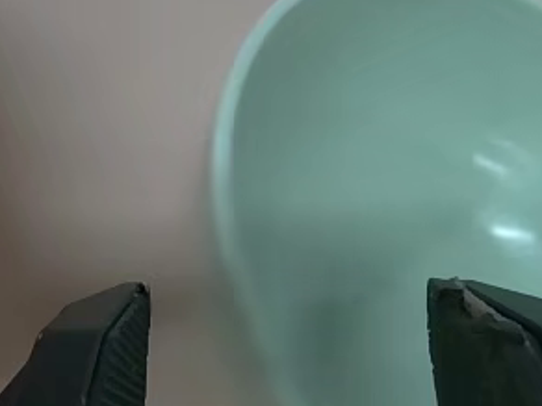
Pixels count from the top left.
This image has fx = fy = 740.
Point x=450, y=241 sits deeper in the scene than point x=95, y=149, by 2.9cm.
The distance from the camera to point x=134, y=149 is 17.6cm.
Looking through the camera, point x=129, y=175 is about 17.1cm away.
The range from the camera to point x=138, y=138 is 17.8cm.
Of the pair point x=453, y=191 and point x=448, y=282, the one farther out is point x=453, y=191.
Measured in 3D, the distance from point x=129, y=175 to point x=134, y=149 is 0.8cm.
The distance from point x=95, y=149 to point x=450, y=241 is 9.7cm.
